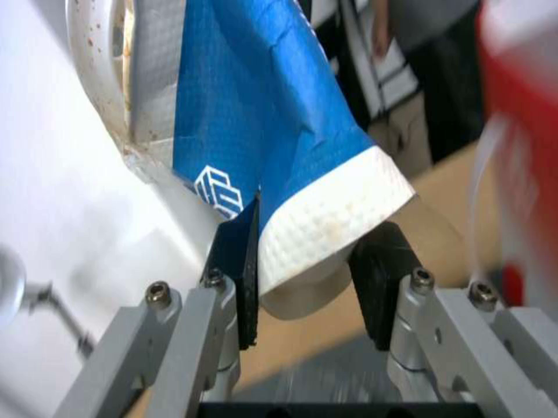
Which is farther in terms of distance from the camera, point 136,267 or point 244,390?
point 136,267

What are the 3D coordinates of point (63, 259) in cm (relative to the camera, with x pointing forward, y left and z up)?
(76.8, 59.9, -10.3)

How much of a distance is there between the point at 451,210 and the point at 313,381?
33.7cm

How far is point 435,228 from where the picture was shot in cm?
50.8

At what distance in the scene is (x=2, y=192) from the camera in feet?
2.228

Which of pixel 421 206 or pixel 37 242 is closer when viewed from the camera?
pixel 421 206

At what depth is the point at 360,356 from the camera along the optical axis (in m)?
0.429

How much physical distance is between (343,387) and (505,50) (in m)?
0.356

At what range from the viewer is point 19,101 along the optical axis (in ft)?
1.911

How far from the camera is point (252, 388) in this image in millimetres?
503

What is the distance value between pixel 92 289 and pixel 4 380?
1.824 ft

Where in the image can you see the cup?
(279, 134)

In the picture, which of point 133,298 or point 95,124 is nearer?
point 95,124

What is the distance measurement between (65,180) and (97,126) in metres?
0.154

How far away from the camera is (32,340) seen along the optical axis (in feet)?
3.032

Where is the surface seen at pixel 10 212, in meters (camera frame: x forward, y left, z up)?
(0.705, 0.684, -0.006)

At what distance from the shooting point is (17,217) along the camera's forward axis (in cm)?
71.2

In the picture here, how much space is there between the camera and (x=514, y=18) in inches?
9.61
